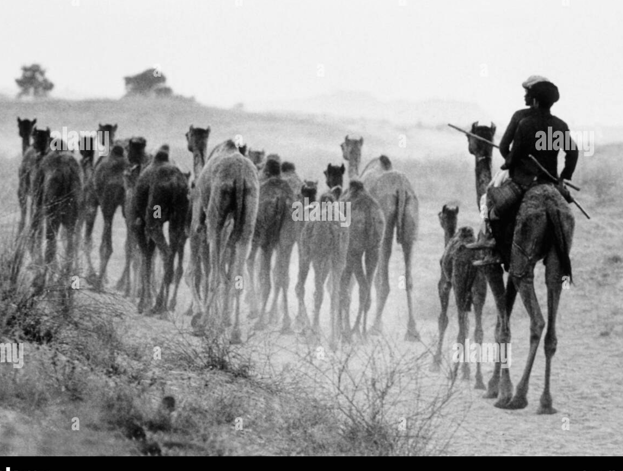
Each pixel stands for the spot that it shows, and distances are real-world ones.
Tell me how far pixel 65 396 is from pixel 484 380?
506 cm

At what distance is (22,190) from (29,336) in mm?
4335

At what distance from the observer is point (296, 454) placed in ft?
39.9

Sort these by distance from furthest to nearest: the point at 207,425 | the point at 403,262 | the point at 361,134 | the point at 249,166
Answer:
the point at 361,134 → the point at 403,262 → the point at 249,166 → the point at 207,425

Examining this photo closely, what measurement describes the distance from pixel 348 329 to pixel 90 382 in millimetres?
4175

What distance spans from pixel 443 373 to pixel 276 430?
2.65 m

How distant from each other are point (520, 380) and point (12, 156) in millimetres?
10061

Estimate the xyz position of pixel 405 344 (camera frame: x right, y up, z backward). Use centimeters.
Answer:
(126, -146, -1589)

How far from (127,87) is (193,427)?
10.2 metres

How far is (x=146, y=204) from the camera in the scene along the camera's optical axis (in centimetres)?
1649

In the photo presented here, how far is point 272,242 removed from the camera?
53.9ft

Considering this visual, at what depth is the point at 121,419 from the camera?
40.1 ft

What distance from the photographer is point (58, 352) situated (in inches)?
520

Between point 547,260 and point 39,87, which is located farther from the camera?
point 39,87

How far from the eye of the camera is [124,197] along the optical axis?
686 inches

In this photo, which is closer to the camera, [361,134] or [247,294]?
[247,294]

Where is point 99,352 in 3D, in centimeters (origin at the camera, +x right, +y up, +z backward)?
(-238, -131, -1334)

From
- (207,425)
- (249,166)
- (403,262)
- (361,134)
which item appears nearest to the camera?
(207,425)

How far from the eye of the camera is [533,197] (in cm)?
1283

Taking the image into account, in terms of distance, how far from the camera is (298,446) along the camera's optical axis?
40.3ft

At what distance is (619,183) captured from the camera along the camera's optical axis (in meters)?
24.3

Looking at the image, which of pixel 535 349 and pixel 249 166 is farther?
pixel 249 166

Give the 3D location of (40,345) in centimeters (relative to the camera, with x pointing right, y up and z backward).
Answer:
(-301, -122, -1316)
